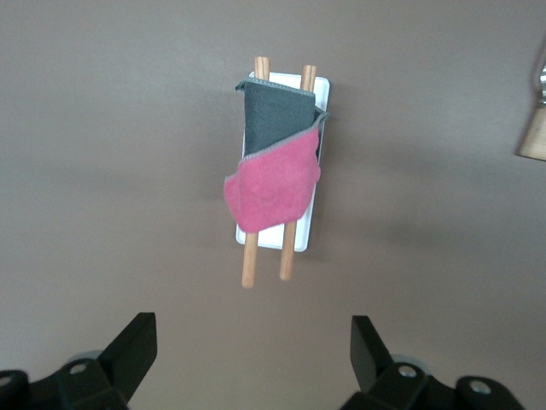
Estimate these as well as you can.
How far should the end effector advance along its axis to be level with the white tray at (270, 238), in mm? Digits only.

300

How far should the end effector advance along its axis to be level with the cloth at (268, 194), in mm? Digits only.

188

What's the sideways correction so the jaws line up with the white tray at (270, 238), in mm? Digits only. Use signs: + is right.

2

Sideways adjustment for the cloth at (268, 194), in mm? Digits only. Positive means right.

2

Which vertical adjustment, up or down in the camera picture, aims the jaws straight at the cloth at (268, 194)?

up

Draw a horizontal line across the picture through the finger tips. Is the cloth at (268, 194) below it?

no

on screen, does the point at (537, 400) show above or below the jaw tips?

below

